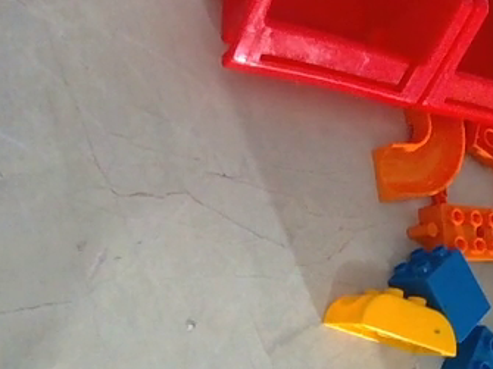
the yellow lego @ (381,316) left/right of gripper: Right
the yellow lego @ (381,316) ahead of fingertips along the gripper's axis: 14 centimetres
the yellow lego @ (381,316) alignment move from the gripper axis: Right by 5 centimetres and down by 13 centimetres
